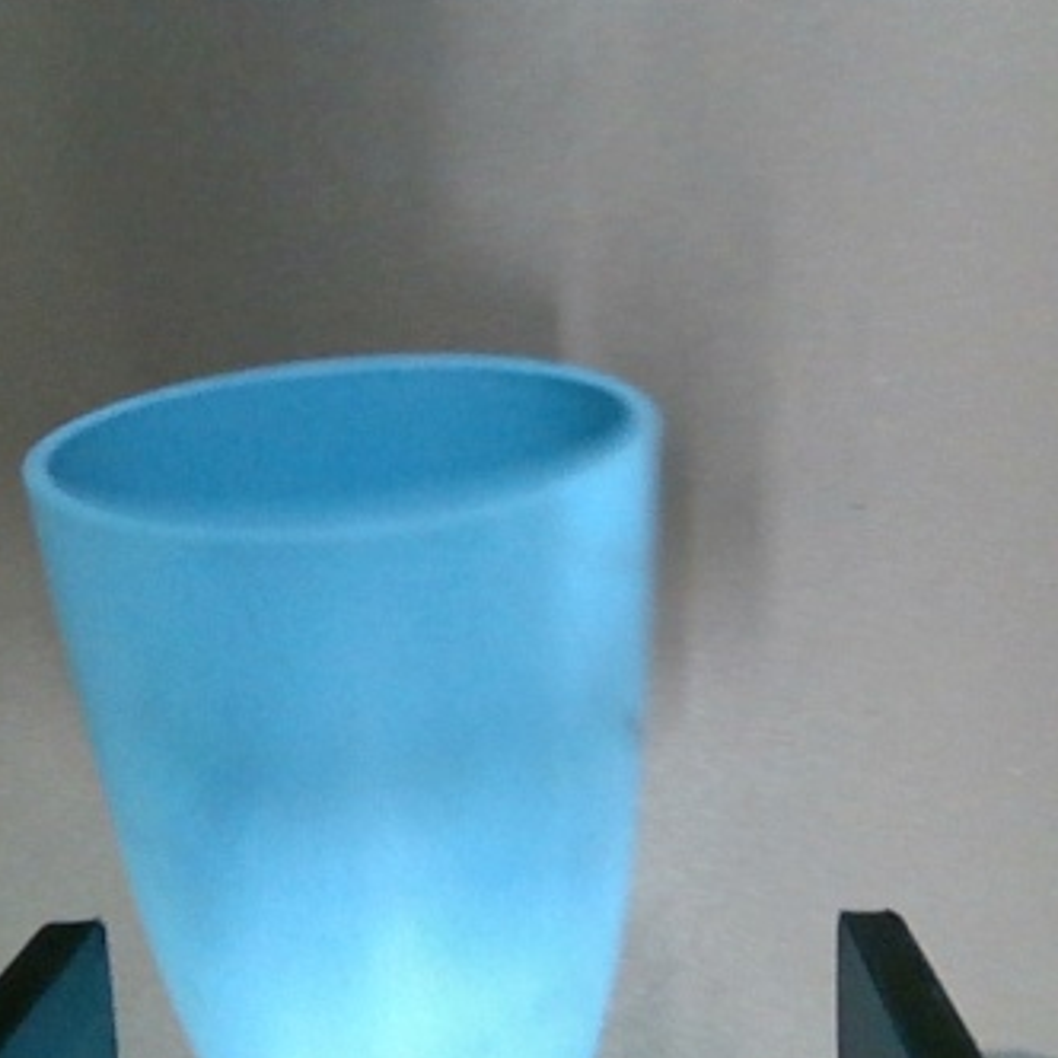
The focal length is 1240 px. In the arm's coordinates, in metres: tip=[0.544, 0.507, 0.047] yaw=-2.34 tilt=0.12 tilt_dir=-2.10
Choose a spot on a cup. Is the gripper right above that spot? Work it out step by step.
Cup: at (358, 791)
Going straight down, the gripper lands at: (478, 941)
Offset right in the image: about -0.014 m
Offset up in the image: about 0.029 m
Image right, in the arm's axes = (cos(yaw), sin(yaw)) = (cos(-2.34), sin(-2.34)) = (-0.696, -0.718)
Image up, in the arm's axes = (-sin(yaw), cos(yaw)) = (0.718, -0.696)
Move = offset right * image right + offset up * image up = -0.014 * (-0.696, -0.718) + 0.029 * (0.718, -0.696) = (0.031, -0.010) m
New position = tip + move = (0.544, 0.507) + (0.031, -0.010) = (0.575, 0.497) m
Length of the move = sqrt(0.031^2 + (-0.010)^2) = 0.033 m
Lined up (within 0.02 m)? 0.033 >= 0.02, so no
